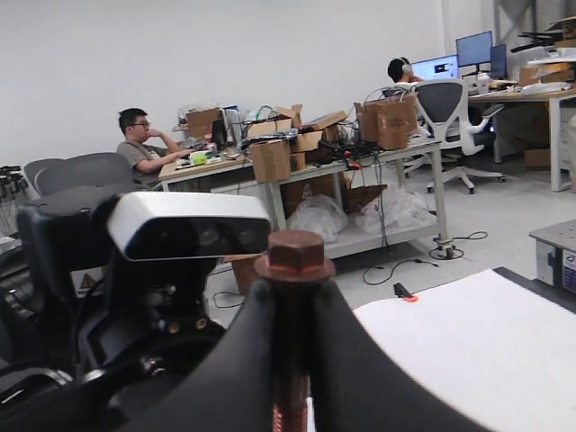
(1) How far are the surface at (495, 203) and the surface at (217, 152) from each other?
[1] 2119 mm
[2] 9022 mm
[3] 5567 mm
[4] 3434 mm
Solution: 1
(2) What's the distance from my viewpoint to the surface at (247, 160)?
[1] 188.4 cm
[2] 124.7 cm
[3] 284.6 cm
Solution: 3
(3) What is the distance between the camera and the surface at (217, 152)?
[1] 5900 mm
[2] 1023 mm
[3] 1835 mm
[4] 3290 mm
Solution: 4
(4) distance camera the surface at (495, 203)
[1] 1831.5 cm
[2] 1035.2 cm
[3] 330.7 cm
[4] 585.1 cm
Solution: 3
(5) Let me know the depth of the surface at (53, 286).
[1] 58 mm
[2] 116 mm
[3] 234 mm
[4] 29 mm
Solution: 3
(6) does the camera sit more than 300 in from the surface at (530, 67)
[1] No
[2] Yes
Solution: 1
